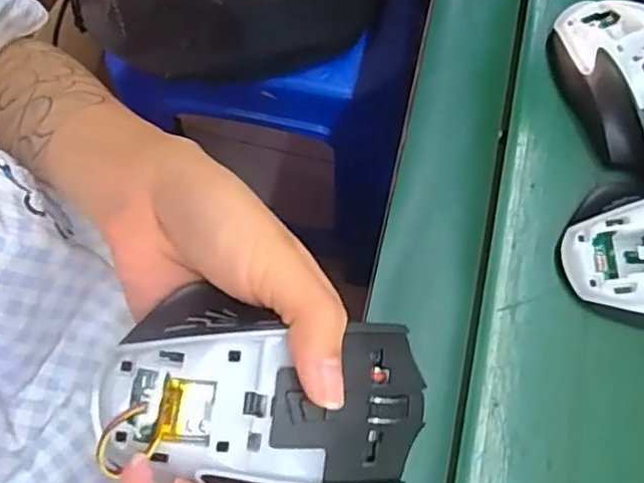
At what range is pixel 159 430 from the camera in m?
0.220

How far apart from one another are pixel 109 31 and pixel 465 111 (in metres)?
0.371

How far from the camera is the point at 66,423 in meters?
0.391

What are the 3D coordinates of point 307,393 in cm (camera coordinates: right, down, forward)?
(-0.4, 4.7, 21.0)

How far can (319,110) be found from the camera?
60.5 centimetres

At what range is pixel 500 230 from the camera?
333 millimetres

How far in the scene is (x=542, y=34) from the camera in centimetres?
36.4

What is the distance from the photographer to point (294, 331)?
0.692 feet

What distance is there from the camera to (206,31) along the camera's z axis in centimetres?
55.0

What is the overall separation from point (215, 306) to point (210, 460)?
0.050m

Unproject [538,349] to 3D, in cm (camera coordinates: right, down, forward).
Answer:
(10.7, 5.3, 32.0)

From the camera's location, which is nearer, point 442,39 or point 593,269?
point 593,269

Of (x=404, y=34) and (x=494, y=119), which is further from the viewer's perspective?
(x=404, y=34)

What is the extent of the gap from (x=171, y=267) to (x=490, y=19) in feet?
0.778

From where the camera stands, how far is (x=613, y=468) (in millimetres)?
316

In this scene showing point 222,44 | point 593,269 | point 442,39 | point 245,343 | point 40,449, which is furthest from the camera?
point 222,44

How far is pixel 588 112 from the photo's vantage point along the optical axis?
341 mm

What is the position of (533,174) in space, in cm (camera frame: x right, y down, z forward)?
(11.6, -3.7, 34.3)

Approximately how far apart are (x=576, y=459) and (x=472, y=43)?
0.724ft

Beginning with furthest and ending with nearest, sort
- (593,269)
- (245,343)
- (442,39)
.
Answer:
(442,39) > (593,269) > (245,343)

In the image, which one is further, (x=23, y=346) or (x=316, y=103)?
(x=316, y=103)

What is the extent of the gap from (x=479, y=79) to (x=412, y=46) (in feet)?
0.925

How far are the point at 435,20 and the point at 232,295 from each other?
0.214 m
